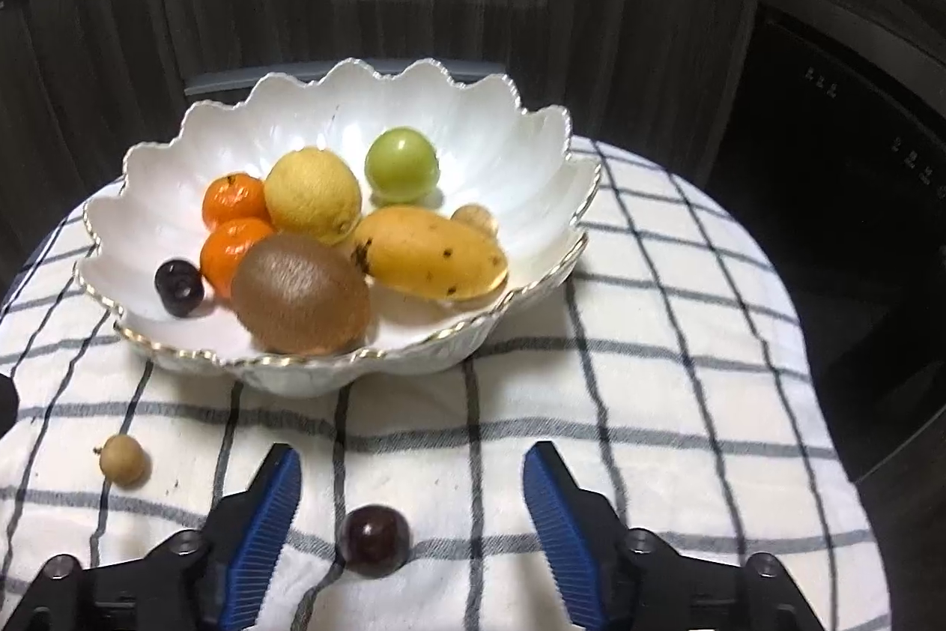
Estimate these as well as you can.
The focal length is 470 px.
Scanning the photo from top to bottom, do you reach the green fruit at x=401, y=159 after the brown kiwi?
No.
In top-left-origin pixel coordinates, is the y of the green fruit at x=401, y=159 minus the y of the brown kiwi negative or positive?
Negative.
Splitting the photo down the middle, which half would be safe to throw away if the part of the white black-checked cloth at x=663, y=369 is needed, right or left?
Left.
